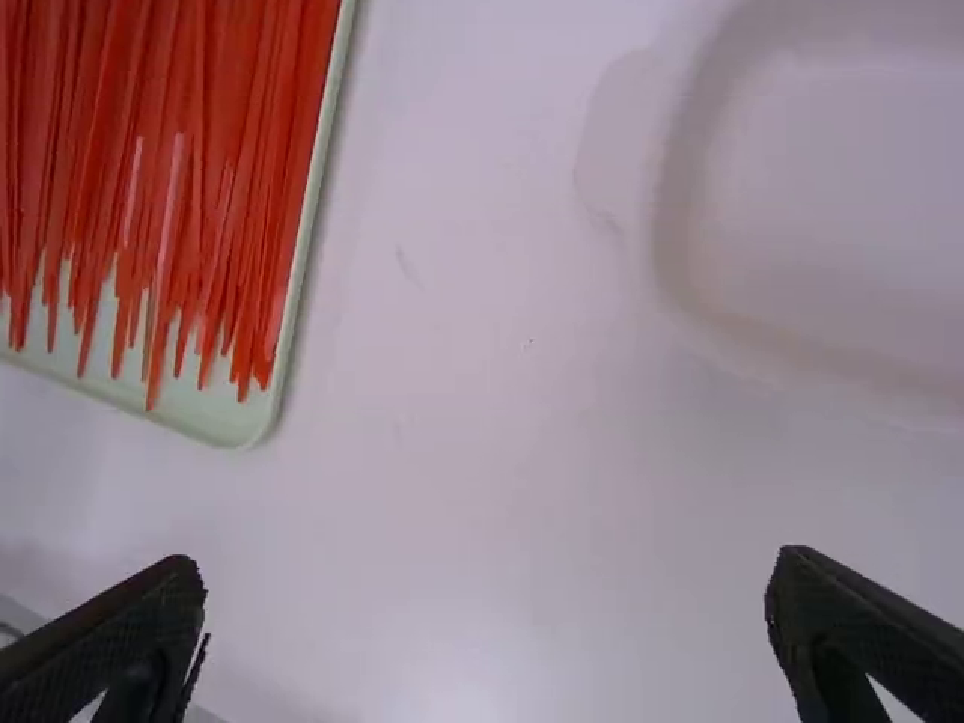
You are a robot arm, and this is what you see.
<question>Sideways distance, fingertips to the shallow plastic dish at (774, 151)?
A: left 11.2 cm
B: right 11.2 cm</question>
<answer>B</answer>
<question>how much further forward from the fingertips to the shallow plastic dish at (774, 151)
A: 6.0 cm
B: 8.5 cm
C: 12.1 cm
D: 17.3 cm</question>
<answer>D</answer>
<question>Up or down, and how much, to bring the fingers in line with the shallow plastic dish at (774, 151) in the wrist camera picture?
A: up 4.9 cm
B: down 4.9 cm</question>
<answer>A</answer>
